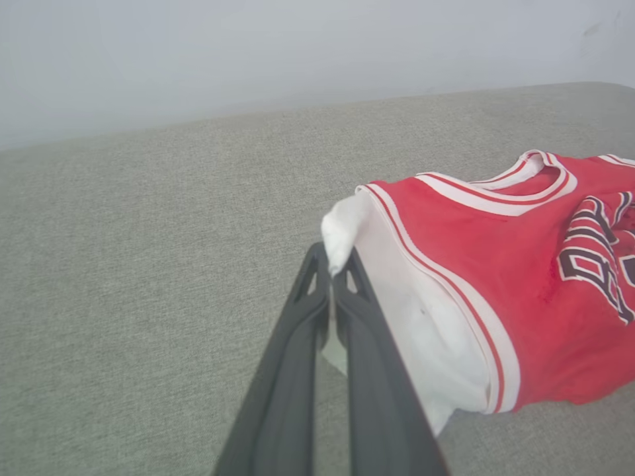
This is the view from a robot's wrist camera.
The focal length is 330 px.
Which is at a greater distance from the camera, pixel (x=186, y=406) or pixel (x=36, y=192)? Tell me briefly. It would be pixel (x=36, y=192).
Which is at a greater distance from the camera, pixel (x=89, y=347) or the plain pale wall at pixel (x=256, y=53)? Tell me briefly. It would be the plain pale wall at pixel (x=256, y=53).
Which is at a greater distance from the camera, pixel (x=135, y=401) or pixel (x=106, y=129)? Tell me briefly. It would be pixel (x=106, y=129).
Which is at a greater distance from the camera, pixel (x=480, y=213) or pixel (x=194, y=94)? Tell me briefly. It would be pixel (x=194, y=94).
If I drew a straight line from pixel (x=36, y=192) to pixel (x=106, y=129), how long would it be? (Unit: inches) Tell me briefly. ~10.5 inches
